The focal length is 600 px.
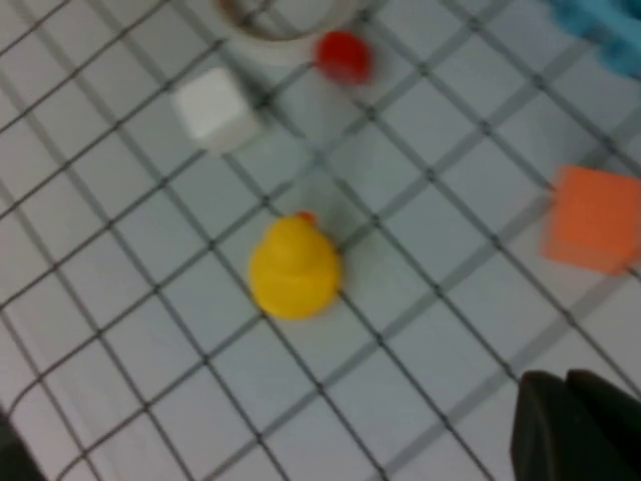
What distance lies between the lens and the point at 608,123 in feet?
1.102

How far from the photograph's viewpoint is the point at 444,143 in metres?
0.348

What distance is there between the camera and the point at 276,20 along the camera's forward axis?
39.5 cm

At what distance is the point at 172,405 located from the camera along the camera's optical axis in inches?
12.86

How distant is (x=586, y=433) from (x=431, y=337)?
0.228 meters

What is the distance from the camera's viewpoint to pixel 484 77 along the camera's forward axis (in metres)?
0.357

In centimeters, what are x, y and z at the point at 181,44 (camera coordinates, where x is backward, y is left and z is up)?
(-40.2, 8.6, 13.4)

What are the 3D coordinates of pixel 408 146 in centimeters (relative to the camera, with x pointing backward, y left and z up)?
(-35.1, -5.5, 5.8)

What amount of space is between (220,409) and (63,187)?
0.573ft

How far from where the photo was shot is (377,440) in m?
0.304

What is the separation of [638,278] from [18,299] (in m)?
0.343

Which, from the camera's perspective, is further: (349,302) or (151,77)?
(151,77)

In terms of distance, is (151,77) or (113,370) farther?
(151,77)

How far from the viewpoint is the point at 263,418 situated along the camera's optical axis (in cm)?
31.6

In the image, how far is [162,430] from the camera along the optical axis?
32.3cm

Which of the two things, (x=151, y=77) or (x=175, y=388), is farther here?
(x=151, y=77)

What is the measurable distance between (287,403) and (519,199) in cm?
16.5

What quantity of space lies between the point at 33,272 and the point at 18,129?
0.336 ft

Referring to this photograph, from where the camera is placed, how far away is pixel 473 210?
0.333 metres

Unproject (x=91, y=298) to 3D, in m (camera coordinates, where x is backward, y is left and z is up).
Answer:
(-0.355, 0.129, -0.030)

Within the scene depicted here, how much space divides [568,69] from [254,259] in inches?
8.23
